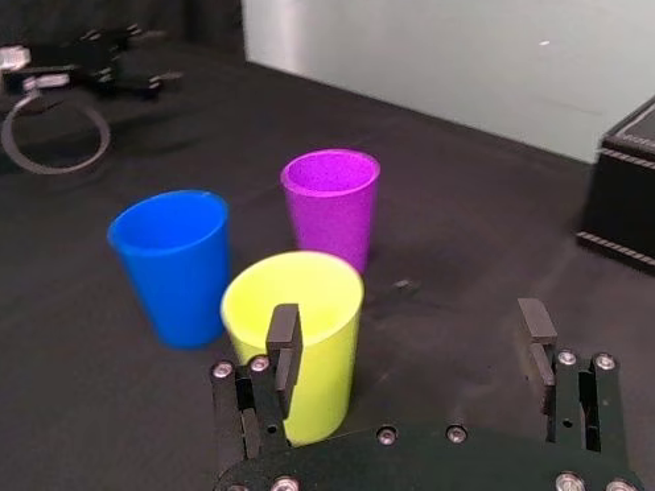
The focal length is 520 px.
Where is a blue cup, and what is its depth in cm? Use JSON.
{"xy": [168, 280], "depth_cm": 28.2}
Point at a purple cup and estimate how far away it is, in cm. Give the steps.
Location: (345, 217)
Edge pixels: (287, 202), (373, 213)
Size in pixels = sqrt((373 - 287)^2 + (213 - 202)^2) = 87 px
Physical size: about 5.8 cm
Depth = focal length * physical size / size in pixels = 520 * 5.8 / 87 = 34.7 cm
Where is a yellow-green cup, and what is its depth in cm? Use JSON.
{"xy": [314, 280], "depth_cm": 27.2}
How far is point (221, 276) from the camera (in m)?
0.309
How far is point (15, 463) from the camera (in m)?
0.255
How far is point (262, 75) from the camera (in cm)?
78.9
